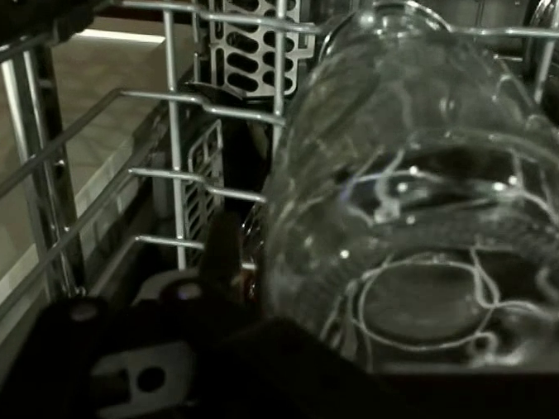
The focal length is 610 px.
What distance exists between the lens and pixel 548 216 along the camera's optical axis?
0.114 meters

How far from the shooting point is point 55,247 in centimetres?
24.9

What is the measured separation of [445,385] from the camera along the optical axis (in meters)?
0.095

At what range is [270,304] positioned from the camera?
0.431 feet

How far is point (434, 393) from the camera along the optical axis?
0.305 feet

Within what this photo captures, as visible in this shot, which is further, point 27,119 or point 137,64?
point 137,64

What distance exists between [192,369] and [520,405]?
0.054 metres

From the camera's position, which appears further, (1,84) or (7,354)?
(1,84)

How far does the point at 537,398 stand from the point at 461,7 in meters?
0.572

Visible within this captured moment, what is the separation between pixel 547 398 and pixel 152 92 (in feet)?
0.749

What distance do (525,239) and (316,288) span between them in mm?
41

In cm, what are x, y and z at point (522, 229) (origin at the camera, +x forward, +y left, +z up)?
(11.4, -4.6, -0.4)

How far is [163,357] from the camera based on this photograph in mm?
113

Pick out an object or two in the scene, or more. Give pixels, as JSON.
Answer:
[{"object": "clear cylindrical glass jar", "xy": [444, 102]}]

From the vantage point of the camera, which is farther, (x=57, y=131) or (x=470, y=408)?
(x=57, y=131)

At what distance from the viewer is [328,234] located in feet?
0.401

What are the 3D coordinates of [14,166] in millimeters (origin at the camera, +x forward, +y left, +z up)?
(455, 197, 32)

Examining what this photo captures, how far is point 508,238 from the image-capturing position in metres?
0.114
